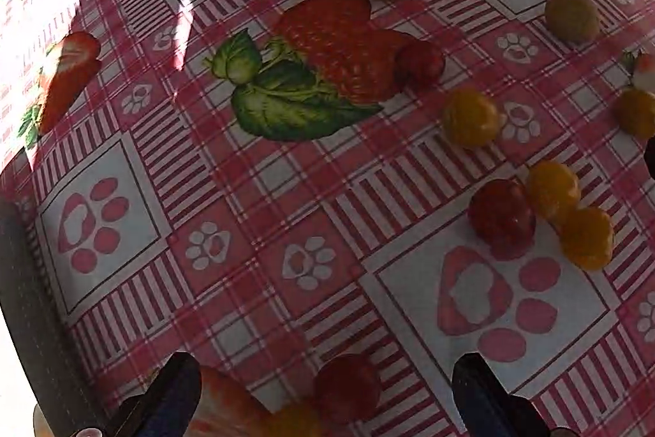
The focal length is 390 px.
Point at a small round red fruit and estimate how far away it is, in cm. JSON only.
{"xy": [346, 386], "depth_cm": 11.4}
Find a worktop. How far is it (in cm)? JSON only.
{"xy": [259, 213], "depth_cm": 14.7}
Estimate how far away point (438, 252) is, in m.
0.131
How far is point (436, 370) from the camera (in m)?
0.124
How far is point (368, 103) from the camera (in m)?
0.148
